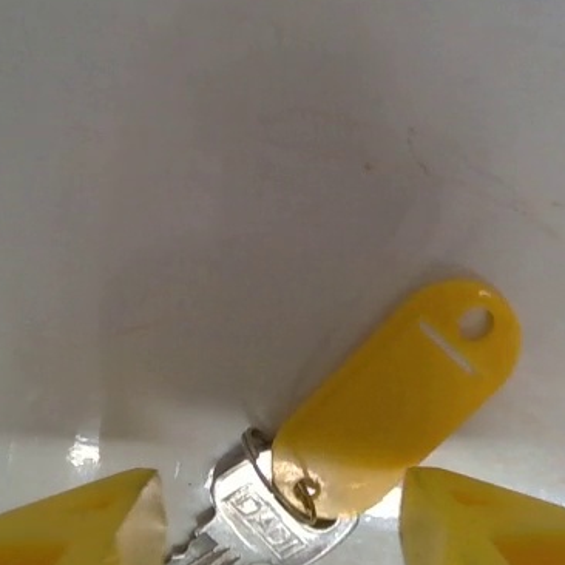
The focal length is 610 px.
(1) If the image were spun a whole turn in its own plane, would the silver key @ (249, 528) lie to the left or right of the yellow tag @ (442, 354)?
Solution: Left.
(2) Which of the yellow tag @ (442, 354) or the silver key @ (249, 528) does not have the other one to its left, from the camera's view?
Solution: The silver key.
